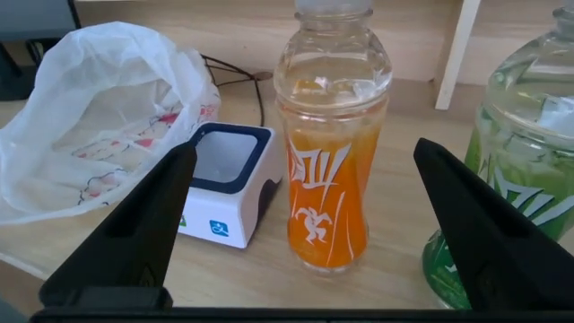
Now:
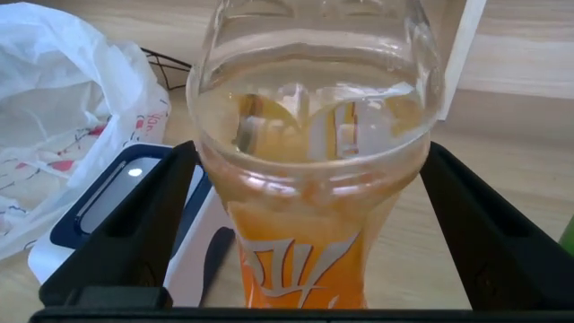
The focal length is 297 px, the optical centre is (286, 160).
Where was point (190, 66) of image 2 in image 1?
[232, 66]
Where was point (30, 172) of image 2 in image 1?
[123, 147]
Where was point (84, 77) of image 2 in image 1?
[154, 77]
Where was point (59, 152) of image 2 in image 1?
[139, 134]
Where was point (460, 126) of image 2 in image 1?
[458, 114]
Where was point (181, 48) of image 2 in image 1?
[225, 52]
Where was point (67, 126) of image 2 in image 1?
[141, 115]
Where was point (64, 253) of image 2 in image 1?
hidden
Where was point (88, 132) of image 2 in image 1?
[158, 119]
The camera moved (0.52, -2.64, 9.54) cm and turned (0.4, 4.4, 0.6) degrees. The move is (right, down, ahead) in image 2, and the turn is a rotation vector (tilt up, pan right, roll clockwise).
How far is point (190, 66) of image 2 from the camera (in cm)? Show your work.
In image 1: (232, 66)
Lens distortion: small
Without the rotation = (232, 66) rotated by (-0.4, -4.4, -0.6) degrees = (207, 67)
Parallax in x = 207 - 190 = 17 px
Pixels from centre = 207 - 286 = -79 px
Depth = (focal length * move right - pixels from centre * move ahead) / parallax = (297 * 0.52 - (-79) * 9.54) / 17 = (154.44 - (-753.66)) / 17 = 908.1 / 17 = 53.4 cm
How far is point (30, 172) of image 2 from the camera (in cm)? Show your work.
In image 1: (123, 147)
Lens distortion: small
Without the rotation = (123, 147) rotated by (-0.4, -4.4, -0.6) degrees = (92, 150)
Parallax in x = 92 - 30 = 62 px
Pixels from centre = 92 - 286 = -194 px
Depth = (focal length * move right - pixels from centre * move ahead) / parallax = (297 * 0.52 - (-194) * 9.54) / 62 = (154.44 - (-1850.76)) / 62 = 2005.2 / 62 = 32.3 cm
